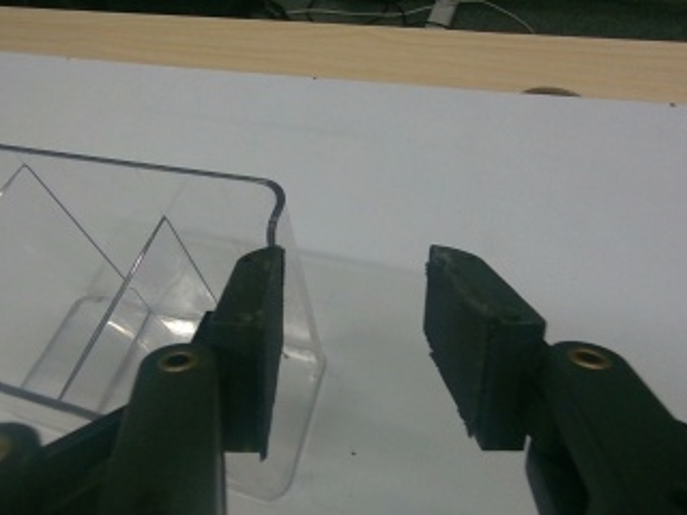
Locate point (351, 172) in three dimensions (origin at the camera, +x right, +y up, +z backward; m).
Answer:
(0.004, 0.045, -0.249)

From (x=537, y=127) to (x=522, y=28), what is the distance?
4.538 ft

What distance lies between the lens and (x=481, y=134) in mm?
256

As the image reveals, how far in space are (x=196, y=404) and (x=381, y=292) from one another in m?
0.150

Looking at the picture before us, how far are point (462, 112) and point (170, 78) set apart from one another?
0.196 meters

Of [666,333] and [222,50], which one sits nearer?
[666,333]

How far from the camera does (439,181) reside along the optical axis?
0.240 m

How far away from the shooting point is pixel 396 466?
0.545 feet

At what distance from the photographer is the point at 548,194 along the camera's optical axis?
0.229 meters

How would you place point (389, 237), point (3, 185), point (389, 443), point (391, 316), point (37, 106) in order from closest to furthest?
point (3, 185)
point (389, 443)
point (391, 316)
point (389, 237)
point (37, 106)

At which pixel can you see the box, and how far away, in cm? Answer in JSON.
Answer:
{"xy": [22, 234], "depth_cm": 16.2}

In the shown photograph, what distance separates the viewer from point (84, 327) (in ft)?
0.682

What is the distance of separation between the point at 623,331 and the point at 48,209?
215mm

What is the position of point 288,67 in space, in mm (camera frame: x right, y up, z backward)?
(-41, 140, -342)

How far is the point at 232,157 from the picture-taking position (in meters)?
0.263

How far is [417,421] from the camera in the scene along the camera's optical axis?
0.572 feet

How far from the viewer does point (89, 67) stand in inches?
13.07

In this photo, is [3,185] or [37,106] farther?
[37,106]
